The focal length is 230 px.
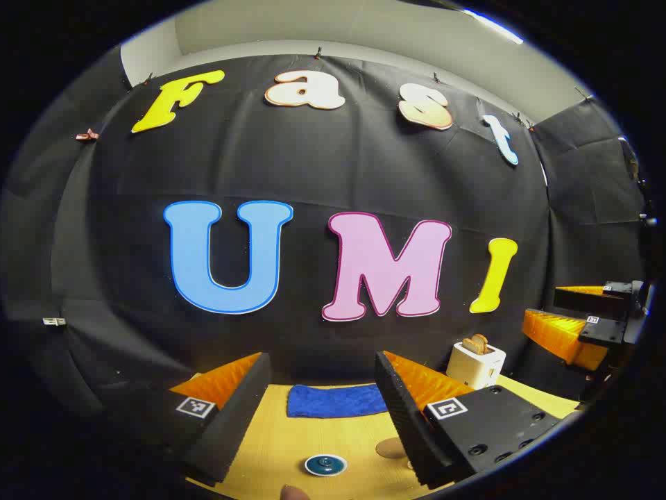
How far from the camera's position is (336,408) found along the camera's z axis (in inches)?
18.42

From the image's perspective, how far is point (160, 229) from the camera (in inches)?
16.46

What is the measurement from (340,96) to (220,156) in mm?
427

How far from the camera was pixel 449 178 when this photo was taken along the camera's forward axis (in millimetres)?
553

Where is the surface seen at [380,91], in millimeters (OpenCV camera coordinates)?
(174, -612, 550)

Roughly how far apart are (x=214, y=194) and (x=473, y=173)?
0.752 m

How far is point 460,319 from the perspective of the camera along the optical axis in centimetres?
58.7

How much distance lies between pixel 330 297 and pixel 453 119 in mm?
789

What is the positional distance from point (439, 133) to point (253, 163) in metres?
0.576

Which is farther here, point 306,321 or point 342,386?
point 342,386

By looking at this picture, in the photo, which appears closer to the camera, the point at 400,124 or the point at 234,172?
the point at 234,172

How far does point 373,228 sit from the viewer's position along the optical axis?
1.693 feet

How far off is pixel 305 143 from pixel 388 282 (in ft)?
1.489

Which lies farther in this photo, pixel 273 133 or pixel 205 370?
pixel 205 370

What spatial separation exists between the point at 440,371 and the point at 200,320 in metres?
0.828

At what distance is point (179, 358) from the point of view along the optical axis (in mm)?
504

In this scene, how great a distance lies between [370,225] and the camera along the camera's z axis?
1.689 feet

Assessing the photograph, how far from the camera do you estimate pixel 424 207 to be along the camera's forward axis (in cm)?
54.2

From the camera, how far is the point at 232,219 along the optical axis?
462mm

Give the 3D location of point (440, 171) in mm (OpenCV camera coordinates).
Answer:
(319, -258, 552)

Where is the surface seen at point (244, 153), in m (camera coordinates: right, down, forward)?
(-0.219, -0.280, 0.474)
